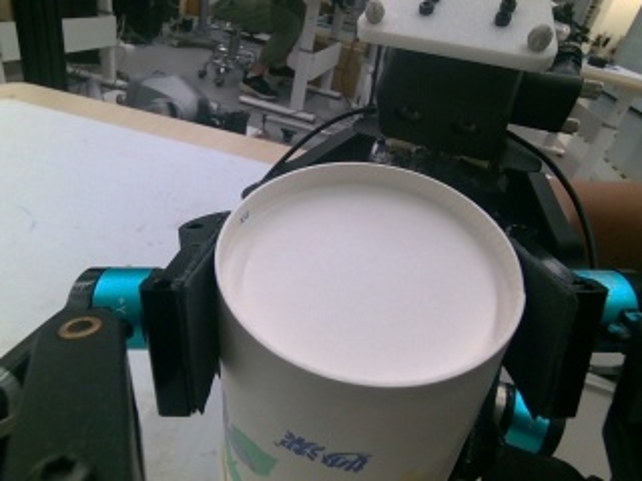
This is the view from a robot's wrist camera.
Input: Estimate how far pixel [11, 75] lies from pixel [193, 171] in the physical scene. Tell me briefly.
Output: Straight line: 200.3 cm.
Input: Which has more distance from the camera: pixel [269, 303] or pixel [193, 171]? Tell me briefly.
Output: Looks like pixel [193, 171].
Input: Out of pixel [370, 195] and pixel [472, 141], which is closer in? Tell me briefly.
Output: Pixel [370, 195].
Input: Distance from pixel [129, 87] to pixel [472, 141]? Tell me briefly.
Output: It comes to 208.0 cm.
Input: depth from camera for pixel [239, 127]
Tell me briefly.
Output: Maybe 188.8 cm.
Input: Next, the distance between pixel [239, 127] and pixel [269, 303]. Tell me briefly.
Output: approx 190.9 cm
